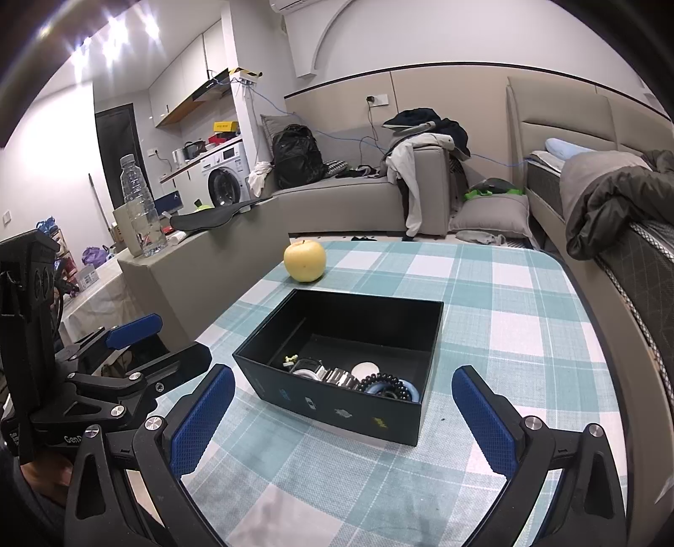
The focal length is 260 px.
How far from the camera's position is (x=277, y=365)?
27.6 centimetres

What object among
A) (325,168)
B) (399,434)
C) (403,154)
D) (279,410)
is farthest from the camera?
(325,168)

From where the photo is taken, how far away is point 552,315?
0.27 meters

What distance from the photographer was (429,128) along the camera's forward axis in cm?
114.5

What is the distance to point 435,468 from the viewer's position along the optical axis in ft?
0.54

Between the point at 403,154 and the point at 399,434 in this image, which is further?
the point at 403,154

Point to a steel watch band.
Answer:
[339, 376]

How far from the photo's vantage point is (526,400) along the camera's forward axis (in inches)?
7.55

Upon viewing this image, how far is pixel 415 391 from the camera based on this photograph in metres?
0.23

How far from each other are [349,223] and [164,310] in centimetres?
122.6

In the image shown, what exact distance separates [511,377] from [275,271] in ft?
1.53

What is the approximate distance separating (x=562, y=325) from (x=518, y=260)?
18.8cm

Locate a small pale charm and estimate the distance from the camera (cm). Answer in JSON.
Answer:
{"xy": [290, 359], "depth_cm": 28.1}

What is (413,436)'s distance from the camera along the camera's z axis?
17.7 cm

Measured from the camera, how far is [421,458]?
0.18 meters

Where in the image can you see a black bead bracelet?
(386, 382)

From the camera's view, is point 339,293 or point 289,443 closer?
point 289,443

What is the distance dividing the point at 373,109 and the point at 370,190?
0.94 m

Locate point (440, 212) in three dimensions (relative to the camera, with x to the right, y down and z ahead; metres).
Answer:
(0.511, -0.424, 1.282)

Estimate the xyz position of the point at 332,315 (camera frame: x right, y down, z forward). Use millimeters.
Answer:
(-15, 28, 301)
